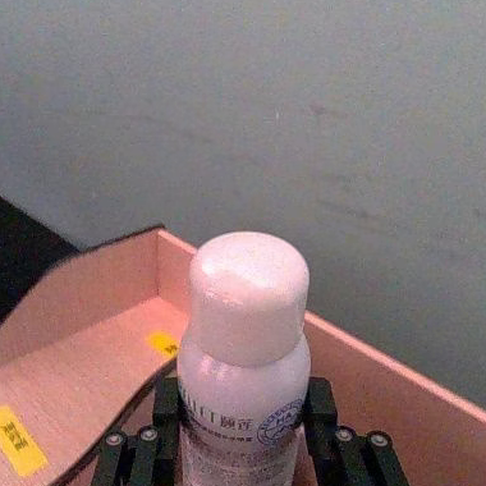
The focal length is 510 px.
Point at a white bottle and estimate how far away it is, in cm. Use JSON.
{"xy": [243, 358], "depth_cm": 13.3}
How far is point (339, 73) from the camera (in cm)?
29.9
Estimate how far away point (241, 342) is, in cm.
13.0
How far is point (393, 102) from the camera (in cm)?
28.2
